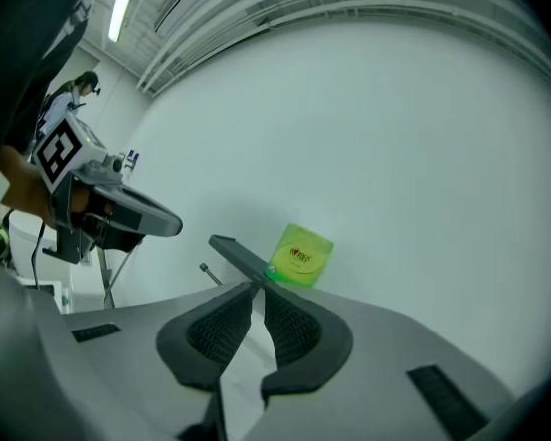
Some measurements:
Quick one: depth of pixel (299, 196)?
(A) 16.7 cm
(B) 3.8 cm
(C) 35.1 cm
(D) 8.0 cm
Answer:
C
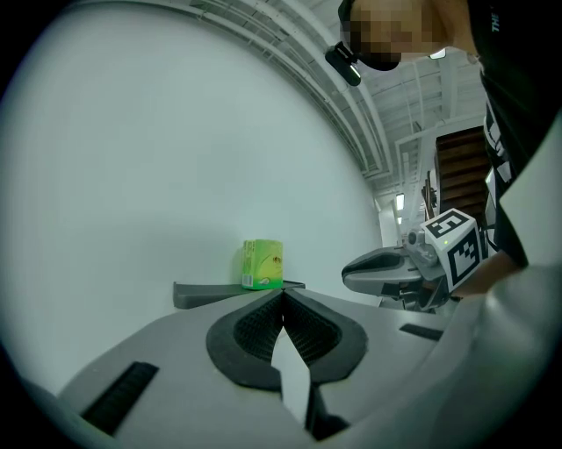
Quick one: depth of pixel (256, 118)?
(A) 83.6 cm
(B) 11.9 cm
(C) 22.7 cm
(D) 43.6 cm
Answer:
D
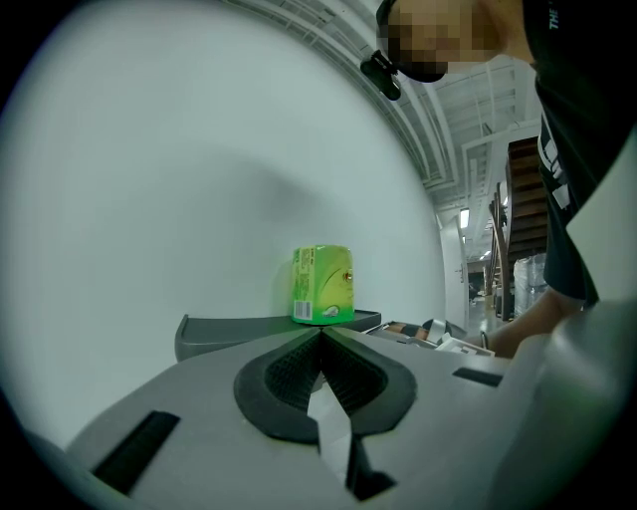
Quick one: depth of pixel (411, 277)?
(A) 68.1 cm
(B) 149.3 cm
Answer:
A
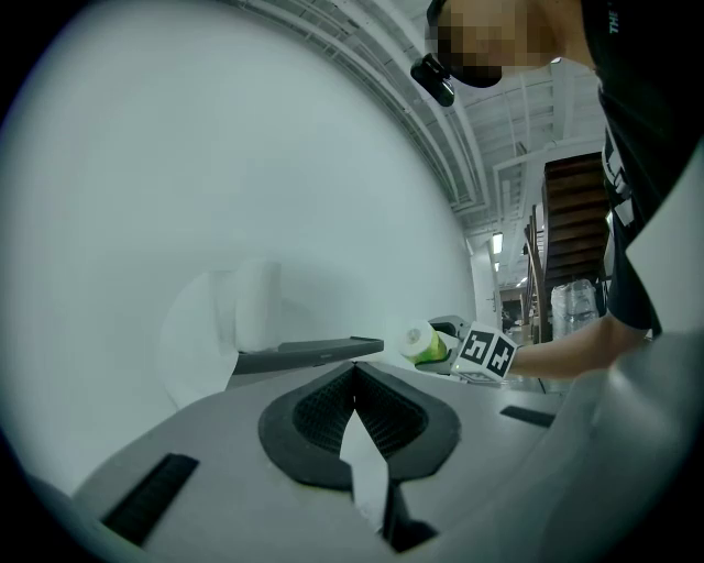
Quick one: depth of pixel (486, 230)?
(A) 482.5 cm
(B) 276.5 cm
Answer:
B
